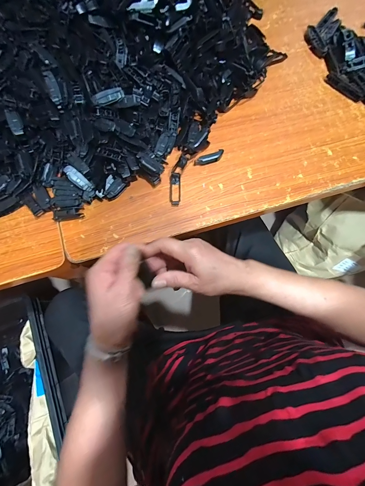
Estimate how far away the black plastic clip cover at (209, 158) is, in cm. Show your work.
Edge pixels: (193, 164), (223, 153)
Physical span ≈ 5.5 cm
Span in the image = √((223 − 193)² + (164 − 153)²) = 32 px
Focal length ≈ 230 px
Depth = focal length × physical span ÷ span in the image = 230 × 5.5 ÷ 32 = 39.5 cm
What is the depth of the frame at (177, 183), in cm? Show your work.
Edge pixels: (181, 154), (172, 206)
Physical span ≈ 9.2 cm
Span in the image = √((181 − 172)² + (206 − 154)²) = 53 px
Depth = focal length × physical span ÷ span in the image = 230 × 9.2 ÷ 53 = 39.9 cm
